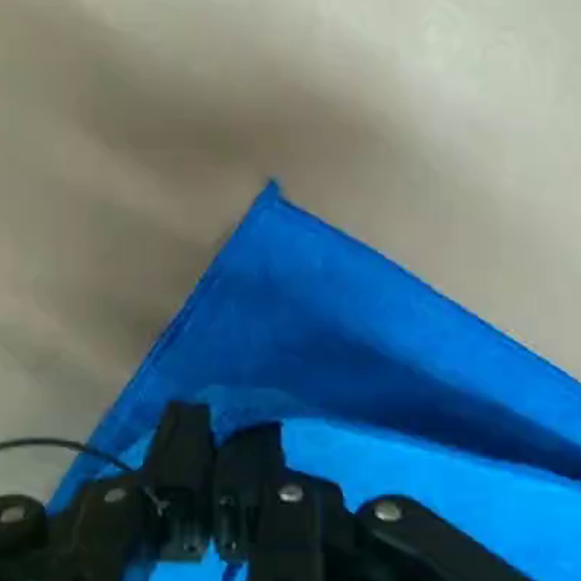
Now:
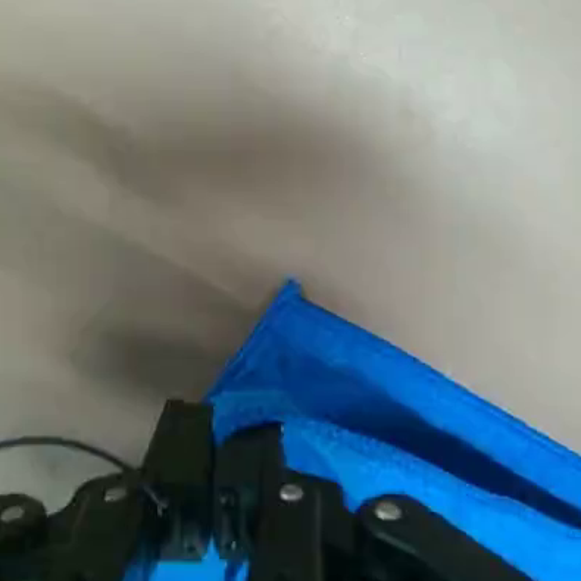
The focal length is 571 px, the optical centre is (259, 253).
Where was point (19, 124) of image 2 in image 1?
[4, 16]
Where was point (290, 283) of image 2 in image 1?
[270, 184]
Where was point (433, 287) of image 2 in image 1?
[420, 193]
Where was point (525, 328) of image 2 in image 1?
[512, 238]
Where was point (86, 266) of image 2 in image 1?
[71, 167]
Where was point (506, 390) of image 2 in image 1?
[491, 302]
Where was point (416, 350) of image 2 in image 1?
[402, 259]
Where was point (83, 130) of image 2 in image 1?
[68, 23]
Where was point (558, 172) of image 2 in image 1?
[551, 74]
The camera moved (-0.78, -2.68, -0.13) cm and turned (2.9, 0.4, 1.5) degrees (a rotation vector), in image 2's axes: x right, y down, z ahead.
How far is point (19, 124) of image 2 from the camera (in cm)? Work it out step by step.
Match in image 1: (4, 16)
Lens distortion: small
Without the rotation = (4, 16) rotated by (-2.9, -0.4, -1.5) degrees = (-2, 55)
Parallax in y = 55 − 124 = -69 px
Pixels from centre = 55 − 253 = -198 px
Depth = (focal length × move down − pixels from centre × move ahead) ÷ parallax = (571 × (-2.68) − (-198) × (-0.13)) ÷ (-69) = (-1530.28 − 25.74) ÷ (-69) = -1556.02 ÷ (-69) = 22.6 cm
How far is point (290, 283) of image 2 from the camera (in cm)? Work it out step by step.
Match in image 1: (270, 184)
Lens distortion: small
Without the rotation = (270, 184) rotated by (-2.9, -0.4, -1.5) degrees = (265, 213)
Parallax in y = 213 − 283 = -70 px
Pixels from centre = 213 − 253 = -40 px
Depth = (focal length × move down − pixels from centre × move ahead) ÷ parallax = (571 × (-2.68) − (-40) × (-0.13)) ÷ (-70) = (-1530.28 − 5.2) ÷ (-70) = -1535.48 ÷ (-70) = 21.9 cm
